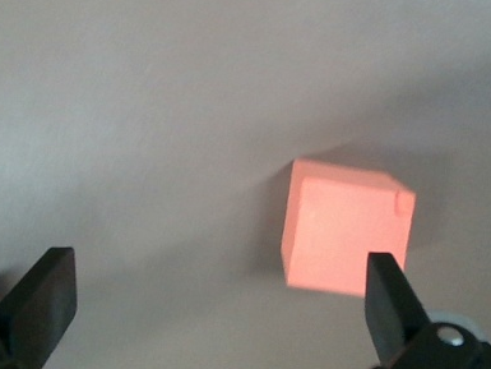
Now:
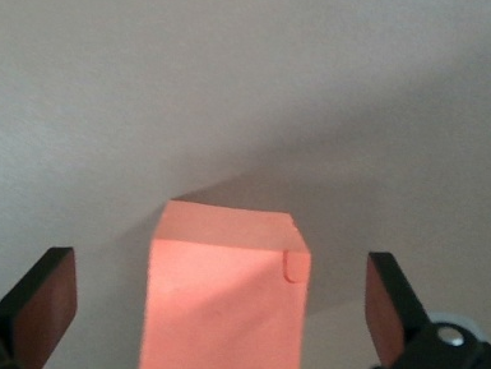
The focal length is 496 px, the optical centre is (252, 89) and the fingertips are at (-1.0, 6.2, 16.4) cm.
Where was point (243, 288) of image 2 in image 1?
[365, 217]
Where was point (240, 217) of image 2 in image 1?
[352, 172]
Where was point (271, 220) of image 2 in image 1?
[376, 175]
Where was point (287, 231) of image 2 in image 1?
[390, 183]
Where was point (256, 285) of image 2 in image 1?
[374, 216]
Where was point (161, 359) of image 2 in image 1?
[303, 263]
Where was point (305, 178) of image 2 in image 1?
[398, 145]
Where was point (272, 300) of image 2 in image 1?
[385, 228]
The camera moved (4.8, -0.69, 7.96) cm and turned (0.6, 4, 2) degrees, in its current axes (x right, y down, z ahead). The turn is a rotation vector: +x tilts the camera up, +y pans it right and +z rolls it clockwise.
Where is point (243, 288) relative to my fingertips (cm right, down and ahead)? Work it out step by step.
Same point in image 1: (365, 217)
Lens distortion: small
Corrected for the turn = (365, 217) rotated by (-0.6, -4, -2) degrees = (334, 217)
Shift in x = 334 - 243 = 91 px
Pixels from centre = 334 - 252 = 82 px
Depth = (focal length · move right - pixels from centre · move ahead) / shift = (496 · 4.8 - 82 · 7.96) / 91 = (2380.8 - 652.72) / 91 = 1728.08 / 91 = 19.0 cm
Right of the camera = (x - centre x) · depth / focal length = (243 - 252) · 19.0 / 496 = -0.3 cm
Down from the camera = (y - centre y) · depth / focal length = (288 - 89) · 19.0 / 496 = 7.6 cm
Offset = (right, down, depth) - fingertips = (-0.3, 7.6, 19.0) - (-1.0, 6.2, 16.4) = (0.7, 1.4, 2.6) cm
Between the fingers? no
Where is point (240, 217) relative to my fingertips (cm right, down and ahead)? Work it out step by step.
Same point in image 1: (352, 172)
Lens distortion: small
Corrected for the turn = (352, 172) rotated by (-0.6, -4, -2) degrees = (319, 173)
Shift in x = 319 - 240 = 79 px
Pixels from centre = 319 - 252 = 67 px
Depth = (focal length · move right - pixels from centre · move ahead) / shift = (496 · 4.8 - 67 · 7.96) / 79 = (2380.8 - 533.32) / 79 = 1847.48 / 79 = 23.4 cm
Right of the camera = (x - centre x) · depth / focal length = (240 - 252) · 23.4 / 496 = -0.6 cm
Down from the camera = (y - centre y) · depth / focal length = (217 - 89) · 23.4 / 496 = 6.0 cm
Offset = (right, down, depth) - fingertips = (-0.6, 6.0, 23.4) - (-1.0, 6.2, 16.4) = (0.4, -0.2, 7.0) cm
Between the fingers? no
